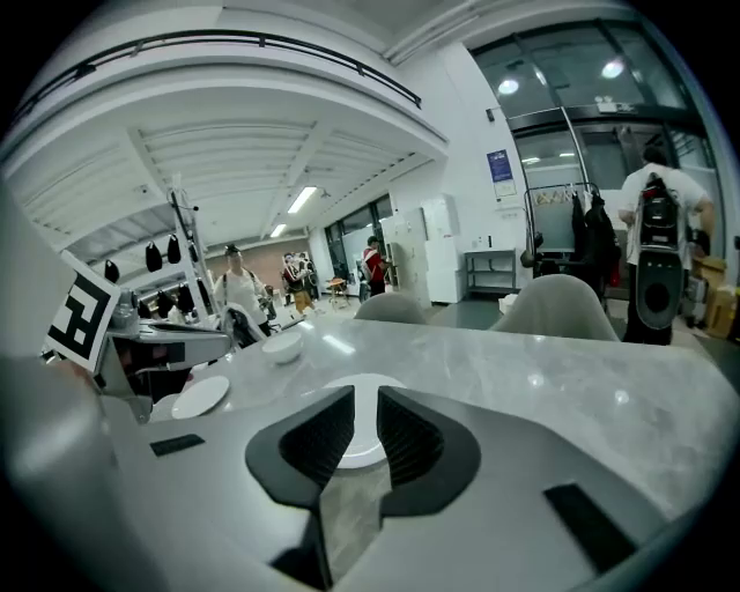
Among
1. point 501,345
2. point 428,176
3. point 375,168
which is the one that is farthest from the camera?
point 375,168

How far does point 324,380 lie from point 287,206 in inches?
175.59

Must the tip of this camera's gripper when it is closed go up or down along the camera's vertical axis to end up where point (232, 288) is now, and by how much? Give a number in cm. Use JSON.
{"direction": "up", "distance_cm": 18.7}

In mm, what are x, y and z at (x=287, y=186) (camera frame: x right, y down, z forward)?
(-1345, -1979, 2547)

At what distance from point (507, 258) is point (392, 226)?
6.495ft

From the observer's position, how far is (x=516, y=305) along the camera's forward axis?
49.3 cm

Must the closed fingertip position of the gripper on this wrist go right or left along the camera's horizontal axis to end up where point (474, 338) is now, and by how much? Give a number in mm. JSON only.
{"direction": "right", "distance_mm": 237}

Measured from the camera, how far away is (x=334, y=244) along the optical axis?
5.017 meters

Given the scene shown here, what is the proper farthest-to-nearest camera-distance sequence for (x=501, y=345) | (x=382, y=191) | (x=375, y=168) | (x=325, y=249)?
(x=325, y=249) → (x=382, y=191) → (x=375, y=168) → (x=501, y=345)

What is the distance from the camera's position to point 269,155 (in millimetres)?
1784

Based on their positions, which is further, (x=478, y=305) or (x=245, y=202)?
(x=245, y=202)

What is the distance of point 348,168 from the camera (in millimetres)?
2749

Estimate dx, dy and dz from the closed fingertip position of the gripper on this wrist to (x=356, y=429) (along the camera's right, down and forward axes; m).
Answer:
(-0.004, 0.107, 0.084)

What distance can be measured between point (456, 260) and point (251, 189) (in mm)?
3607

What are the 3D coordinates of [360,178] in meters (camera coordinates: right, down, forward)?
(-0.113, -2.623, 3.276)

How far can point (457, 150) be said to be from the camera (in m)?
2.064

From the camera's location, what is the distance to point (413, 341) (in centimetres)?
37.8

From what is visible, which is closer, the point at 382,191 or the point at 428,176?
the point at 428,176

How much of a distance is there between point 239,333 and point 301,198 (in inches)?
109.23

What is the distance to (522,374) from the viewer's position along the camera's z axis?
202 mm

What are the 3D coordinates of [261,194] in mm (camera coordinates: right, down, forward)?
(-1993, -2057, 2770)

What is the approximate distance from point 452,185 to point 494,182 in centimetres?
66.8

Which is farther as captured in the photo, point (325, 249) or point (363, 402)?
point (325, 249)

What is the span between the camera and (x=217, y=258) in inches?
164.60

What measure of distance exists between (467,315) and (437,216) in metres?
1.575

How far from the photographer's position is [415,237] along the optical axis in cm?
279.9

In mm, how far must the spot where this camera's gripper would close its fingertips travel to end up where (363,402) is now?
157
